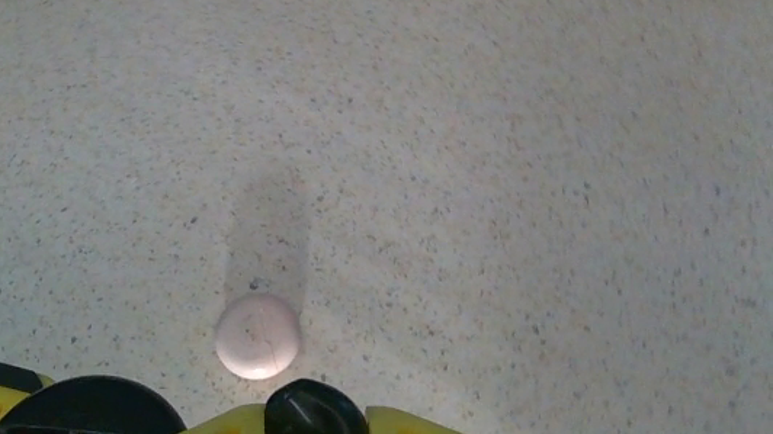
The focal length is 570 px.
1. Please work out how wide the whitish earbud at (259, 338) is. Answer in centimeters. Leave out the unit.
4.8
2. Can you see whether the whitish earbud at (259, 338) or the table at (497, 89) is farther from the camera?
table
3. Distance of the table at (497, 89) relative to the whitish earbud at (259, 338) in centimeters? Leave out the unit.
24.6
